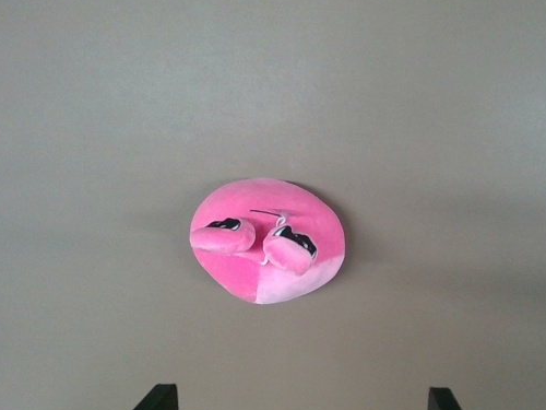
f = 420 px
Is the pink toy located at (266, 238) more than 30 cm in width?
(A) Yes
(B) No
B

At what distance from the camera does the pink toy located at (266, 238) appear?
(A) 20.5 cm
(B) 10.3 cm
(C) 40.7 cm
C

